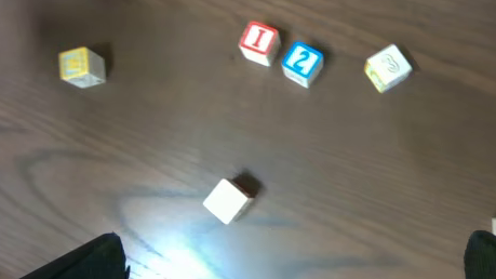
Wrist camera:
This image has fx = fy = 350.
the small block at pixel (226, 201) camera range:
0.317 m
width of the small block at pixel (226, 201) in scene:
0.032 m
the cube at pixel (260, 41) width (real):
0.038 m
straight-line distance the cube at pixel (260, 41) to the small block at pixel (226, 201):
0.157 m
